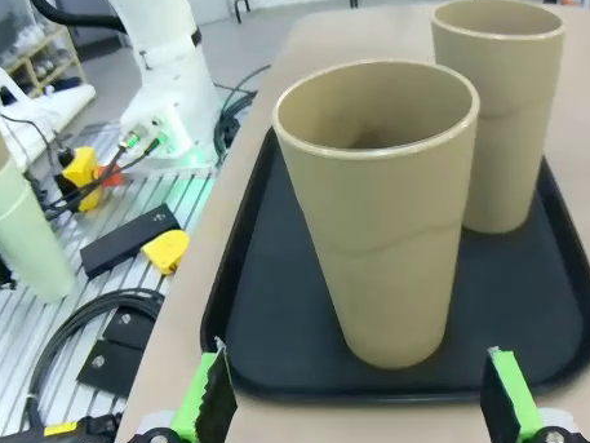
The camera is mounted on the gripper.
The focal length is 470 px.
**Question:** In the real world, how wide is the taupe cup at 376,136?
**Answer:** 72 mm

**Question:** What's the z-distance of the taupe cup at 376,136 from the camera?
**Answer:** 243 mm

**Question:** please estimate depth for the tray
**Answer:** 299 mm

